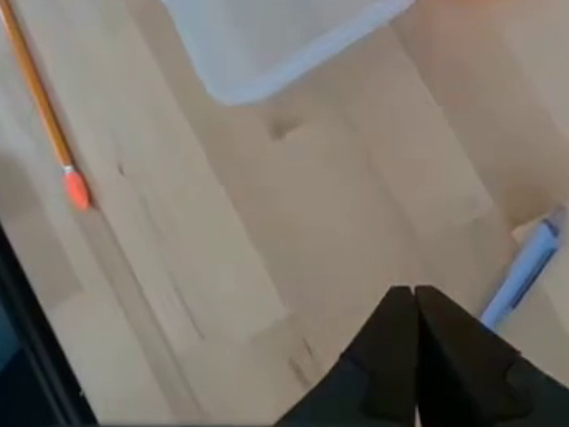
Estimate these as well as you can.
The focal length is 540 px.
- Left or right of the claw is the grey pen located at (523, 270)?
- Right.
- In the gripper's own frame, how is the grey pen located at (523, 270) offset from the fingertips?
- 74 mm right, 69 mm down and 161 mm forward.
